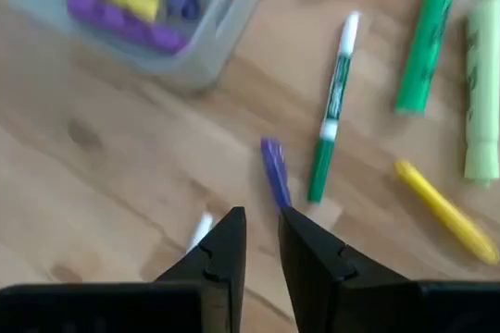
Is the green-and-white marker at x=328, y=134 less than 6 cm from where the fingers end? no
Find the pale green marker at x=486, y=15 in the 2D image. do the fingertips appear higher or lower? lower
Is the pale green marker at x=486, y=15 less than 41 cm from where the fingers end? yes
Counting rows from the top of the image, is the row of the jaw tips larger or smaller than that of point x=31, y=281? smaller
